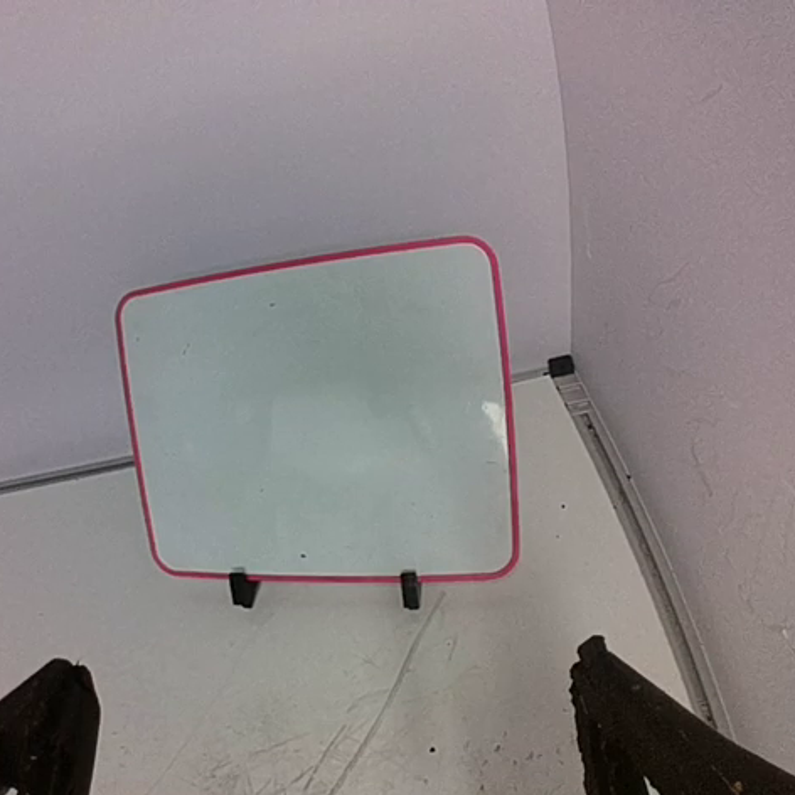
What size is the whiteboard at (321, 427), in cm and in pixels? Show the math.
Actual size ≈ 27.5 cm
Edges: (304, 260), (338, 580)
Apparent size = √((338 - 304)² + (580 - 260)²) = 322 px
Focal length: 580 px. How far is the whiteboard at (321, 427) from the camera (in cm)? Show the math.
Distance = focal length × actual size / apparent size = 580 × 27.5 / 322 = 49.5 cm
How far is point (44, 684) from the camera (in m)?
0.08
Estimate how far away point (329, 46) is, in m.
0.45
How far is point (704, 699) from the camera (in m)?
0.35
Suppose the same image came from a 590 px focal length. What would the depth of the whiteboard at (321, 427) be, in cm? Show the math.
Distance = focal length × actual size / apparent size = 590 × 27.5 / 322 = 50.4 cm
